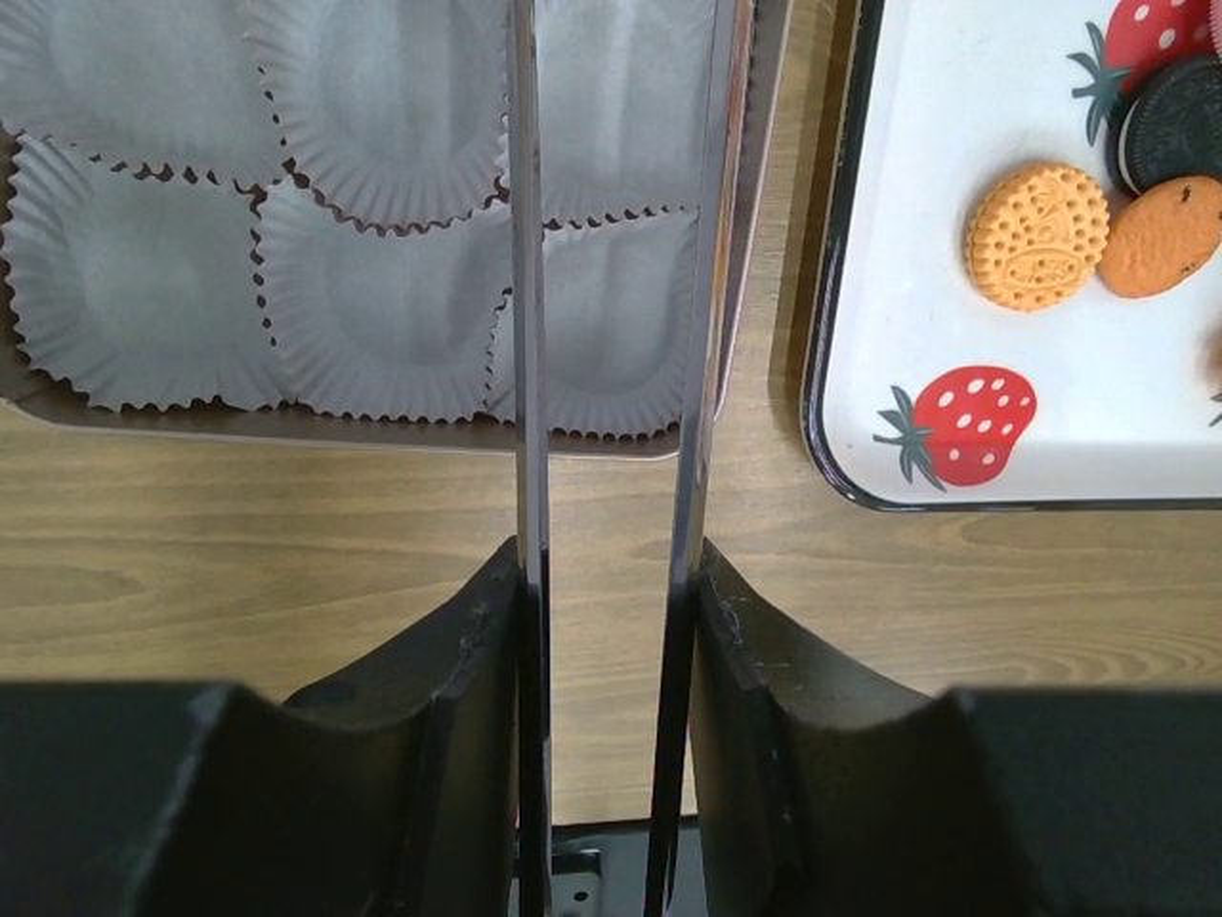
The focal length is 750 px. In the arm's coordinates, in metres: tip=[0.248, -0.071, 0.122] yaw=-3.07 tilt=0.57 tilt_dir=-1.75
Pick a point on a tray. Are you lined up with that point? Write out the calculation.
Tray: at (961, 94)
Going straight down, the gripper lands at: (572, 445)
Error right in the image ≈ 0.131 m
Error up in the image ≈ 0.098 m
Image right, in the arm's axes = (cos(yaw), sin(yaw)) = (cos(-3.07), sin(-3.07)) = (-0.997, -0.072)
Image up, in the arm's axes = (-sin(yaw), cos(yaw)) = (0.072, -0.997)
Move = error right * image right + error up * image up = 0.131 * (-0.997, -0.072) + 0.098 * (0.072, -0.997) = (-0.124, -0.107) m
Target = tip + move = (0.248, -0.071) + (-0.124, -0.107) = (0.124, -0.178) m
Distance to move = sqrt((-0.124)^2 + (-0.107)^2) = 0.164 m
Lined up (within 0.02 m)? 0.164 >= 0.02, so no
